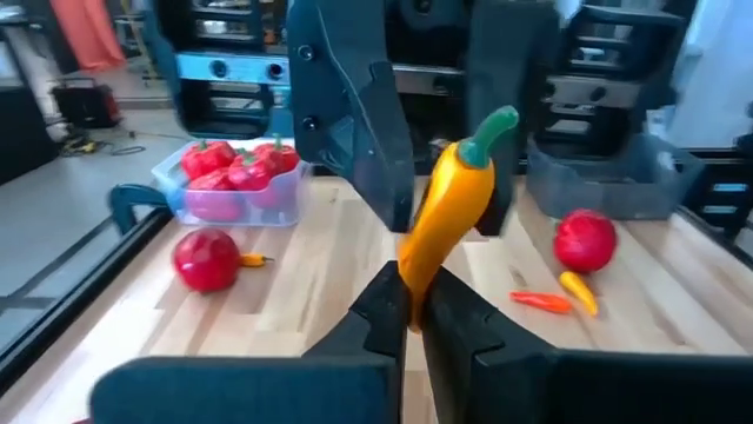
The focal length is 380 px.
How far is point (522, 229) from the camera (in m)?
0.51
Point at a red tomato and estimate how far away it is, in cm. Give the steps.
Location: (586, 234)
Endpoints: (575, 271), (595, 212)
Size in the image = √((595 - 575)² + (271 - 212)²) = 62 px
Real size ≈ 6.8 cm
Depth = focal length · real size / size in the image = 380 · 6.8 / 62 = 41.7 cm
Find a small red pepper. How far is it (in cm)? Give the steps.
Location: (213, 204)
Endpoints: (202, 176), (219, 220)
Size in the image = √((219 - 202)² + (220 - 176)²) = 47 px
Real size ≈ 6.5 cm
Depth = focal length · real size / size in the image = 380 · 6.5 / 47 = 52.6 cm
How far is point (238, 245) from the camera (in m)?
0.49
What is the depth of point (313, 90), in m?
0.13
